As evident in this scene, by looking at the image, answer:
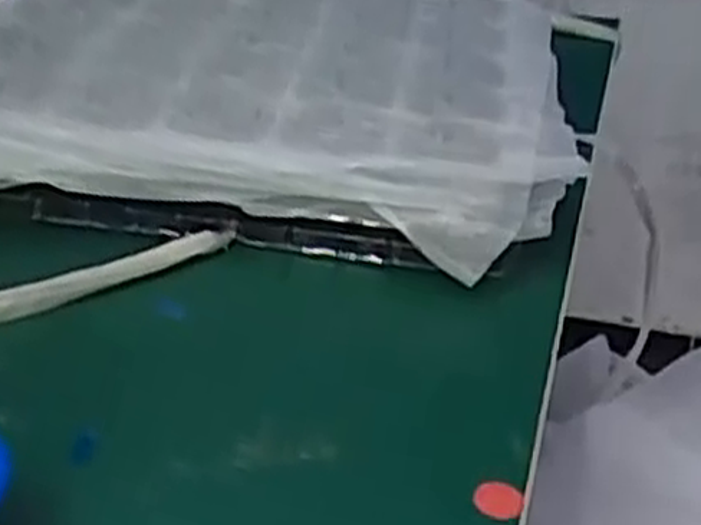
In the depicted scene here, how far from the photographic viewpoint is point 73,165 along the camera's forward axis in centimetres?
46.9

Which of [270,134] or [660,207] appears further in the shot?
[660,207]

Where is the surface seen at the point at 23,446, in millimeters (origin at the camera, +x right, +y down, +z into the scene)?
(-118, 67, 380)

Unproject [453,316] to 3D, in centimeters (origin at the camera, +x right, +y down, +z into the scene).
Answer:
(4.3, 2.3, 46.3)

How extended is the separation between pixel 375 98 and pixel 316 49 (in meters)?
0.060

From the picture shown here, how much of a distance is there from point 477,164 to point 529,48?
13.0cm

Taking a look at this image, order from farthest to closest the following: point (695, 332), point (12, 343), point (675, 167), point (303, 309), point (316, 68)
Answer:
1. point (695, 332)
2. point (675, 167)
3. point (316, 68)
4. point (303, 309)
5. point (12, 343)

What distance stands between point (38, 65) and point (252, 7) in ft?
0.422

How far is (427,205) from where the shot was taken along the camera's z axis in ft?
1.505

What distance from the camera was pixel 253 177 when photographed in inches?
18.35

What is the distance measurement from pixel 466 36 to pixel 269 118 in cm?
12.3

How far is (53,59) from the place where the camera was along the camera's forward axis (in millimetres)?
525

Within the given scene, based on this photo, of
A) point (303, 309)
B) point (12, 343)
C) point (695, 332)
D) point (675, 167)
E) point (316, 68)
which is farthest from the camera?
point (695, 332)

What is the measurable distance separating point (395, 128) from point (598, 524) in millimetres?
293

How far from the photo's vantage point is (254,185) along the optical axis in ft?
1.535

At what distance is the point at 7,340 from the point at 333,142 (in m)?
0.163

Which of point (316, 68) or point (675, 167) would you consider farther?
point (675, 167)

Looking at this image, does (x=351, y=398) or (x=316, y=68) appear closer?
(x=351, y=398)

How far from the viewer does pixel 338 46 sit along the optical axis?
21.60 inches

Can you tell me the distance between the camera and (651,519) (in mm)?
639

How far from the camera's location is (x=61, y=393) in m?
0.403

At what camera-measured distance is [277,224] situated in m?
0.480

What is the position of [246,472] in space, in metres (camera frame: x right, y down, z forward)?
(-0.036, 0.073, 0.373)
